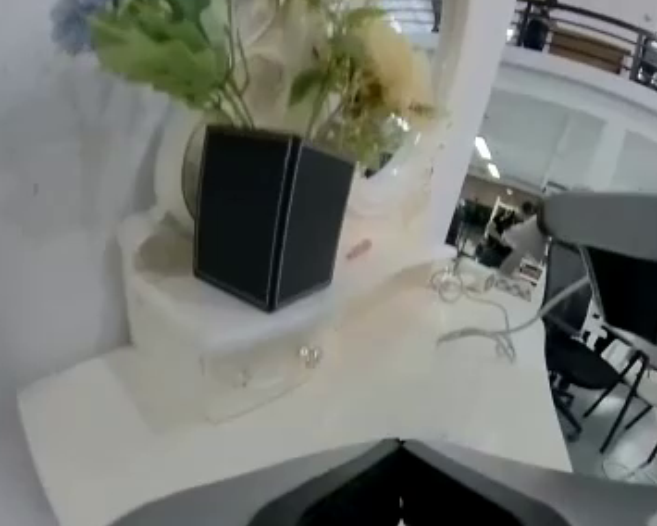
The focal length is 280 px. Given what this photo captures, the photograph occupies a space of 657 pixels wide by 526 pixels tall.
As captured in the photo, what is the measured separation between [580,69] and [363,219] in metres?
3.436

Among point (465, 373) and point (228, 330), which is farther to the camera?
point (465, 373)

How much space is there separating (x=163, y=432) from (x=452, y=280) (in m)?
0.656

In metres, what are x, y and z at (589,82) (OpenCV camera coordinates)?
(2.505, -2.048, 1.882)

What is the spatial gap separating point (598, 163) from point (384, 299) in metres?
3.413

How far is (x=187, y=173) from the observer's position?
9.49 inches

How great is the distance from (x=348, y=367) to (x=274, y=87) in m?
0.309

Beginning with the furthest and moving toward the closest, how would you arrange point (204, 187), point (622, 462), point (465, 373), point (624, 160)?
point (624, 160) → point (622, 462) → point (465, 373) → point (204, 187)

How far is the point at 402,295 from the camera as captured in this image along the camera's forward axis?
56.7cm

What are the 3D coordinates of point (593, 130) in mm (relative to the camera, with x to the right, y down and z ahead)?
(2838, -1672, 2166)

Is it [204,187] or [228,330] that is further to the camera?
[204,187]

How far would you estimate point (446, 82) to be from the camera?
611 millimetres

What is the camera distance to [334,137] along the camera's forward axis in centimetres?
28.0

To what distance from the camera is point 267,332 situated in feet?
0.650

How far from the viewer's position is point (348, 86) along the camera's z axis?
0.250 metres

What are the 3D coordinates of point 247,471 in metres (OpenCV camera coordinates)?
(-0.068, 0.149, 0.176)

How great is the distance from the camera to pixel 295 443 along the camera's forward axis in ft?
0.673

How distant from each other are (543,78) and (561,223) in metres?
3.600

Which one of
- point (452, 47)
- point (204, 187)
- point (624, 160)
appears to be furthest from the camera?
point (624, 160)

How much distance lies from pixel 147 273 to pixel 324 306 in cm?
16.1

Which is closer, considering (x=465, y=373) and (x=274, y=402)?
(x=274, y=402)

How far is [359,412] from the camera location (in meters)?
0.247

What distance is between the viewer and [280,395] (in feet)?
0.824
